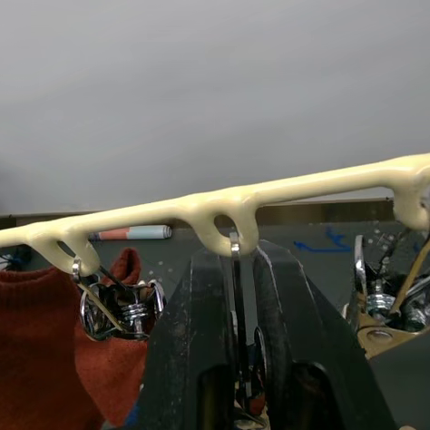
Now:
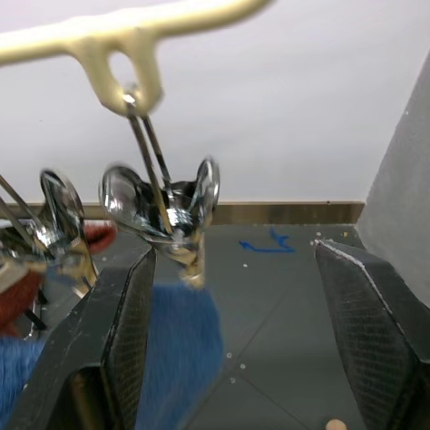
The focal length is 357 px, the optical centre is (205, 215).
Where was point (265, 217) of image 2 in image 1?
[318, 216]
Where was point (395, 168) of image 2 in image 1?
out of view
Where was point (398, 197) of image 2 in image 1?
out of view
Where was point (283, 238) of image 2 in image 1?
[339, 237]
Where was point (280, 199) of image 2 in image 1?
[335, 197]
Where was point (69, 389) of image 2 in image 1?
on the gripper
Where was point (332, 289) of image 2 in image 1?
on the gripper
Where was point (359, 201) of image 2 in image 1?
hidden
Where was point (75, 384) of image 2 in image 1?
on the gripper
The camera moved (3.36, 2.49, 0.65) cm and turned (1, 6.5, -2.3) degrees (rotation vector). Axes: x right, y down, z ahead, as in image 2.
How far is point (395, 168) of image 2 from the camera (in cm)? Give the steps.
In image 1: out of view, so can't triangulate
Depth by eye: about 85.1 cm
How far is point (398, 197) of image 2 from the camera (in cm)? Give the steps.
In image 1: out of view, so can't triangulate
Depth by eye: about 85.0 cm
